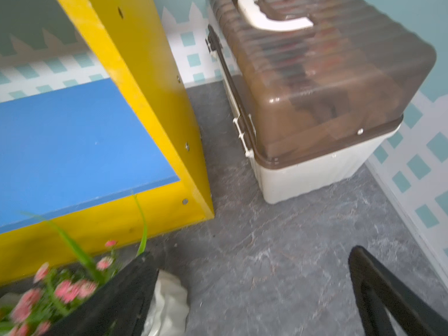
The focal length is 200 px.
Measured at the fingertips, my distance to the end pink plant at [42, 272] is 6.9 inches.
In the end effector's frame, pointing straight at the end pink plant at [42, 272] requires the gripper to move down.
